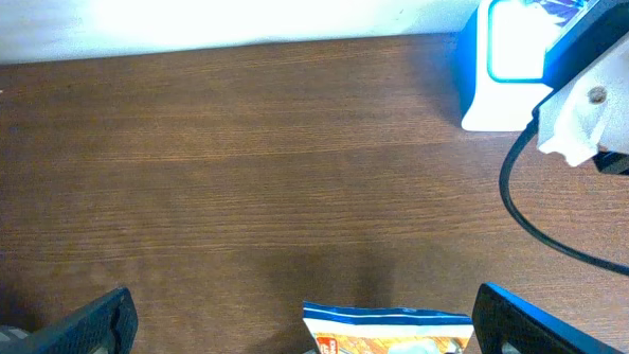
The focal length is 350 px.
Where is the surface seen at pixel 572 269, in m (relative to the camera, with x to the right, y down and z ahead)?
(0.265, 0.095, 0.354)

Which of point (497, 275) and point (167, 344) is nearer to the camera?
point (167, 344)

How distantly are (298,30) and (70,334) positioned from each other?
16.18 inches

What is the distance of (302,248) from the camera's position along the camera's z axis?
360mm

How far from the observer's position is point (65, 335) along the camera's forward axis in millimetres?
67

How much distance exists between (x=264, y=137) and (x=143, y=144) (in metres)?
0.141

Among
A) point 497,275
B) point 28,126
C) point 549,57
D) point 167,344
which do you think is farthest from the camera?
point 28,126

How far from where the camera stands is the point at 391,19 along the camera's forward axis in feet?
1.361

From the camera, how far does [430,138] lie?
1.306 feet

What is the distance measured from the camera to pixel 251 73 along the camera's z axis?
424mm

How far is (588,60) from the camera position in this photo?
0.490 feet

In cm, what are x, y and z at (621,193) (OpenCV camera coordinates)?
(33.5, 1.8, 37.9)

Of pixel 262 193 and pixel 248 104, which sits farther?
pixel 248 104

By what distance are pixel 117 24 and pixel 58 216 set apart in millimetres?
225

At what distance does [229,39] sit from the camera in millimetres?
425

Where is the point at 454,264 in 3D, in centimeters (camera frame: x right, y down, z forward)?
(14.5, 9.0, 35.5)

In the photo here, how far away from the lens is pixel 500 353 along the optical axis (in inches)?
3.27

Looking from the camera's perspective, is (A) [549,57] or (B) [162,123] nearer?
(A) [549,57]

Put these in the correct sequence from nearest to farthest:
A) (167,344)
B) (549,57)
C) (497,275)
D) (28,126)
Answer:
(549,57) < (167,344) < (497,275) < (28,126)

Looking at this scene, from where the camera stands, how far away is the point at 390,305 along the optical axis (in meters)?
0.343

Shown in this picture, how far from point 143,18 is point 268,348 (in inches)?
14.87

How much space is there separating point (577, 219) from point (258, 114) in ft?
1.212

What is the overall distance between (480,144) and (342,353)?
27.5cm
